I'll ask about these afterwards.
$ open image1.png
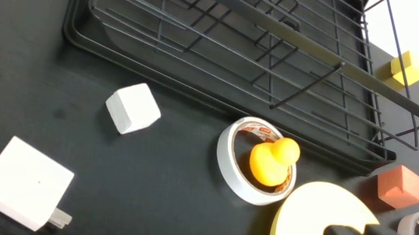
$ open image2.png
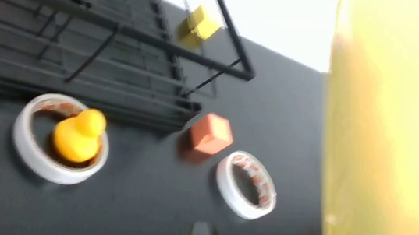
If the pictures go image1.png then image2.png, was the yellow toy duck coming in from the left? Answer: No.
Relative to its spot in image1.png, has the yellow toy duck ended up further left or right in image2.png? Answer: Left.
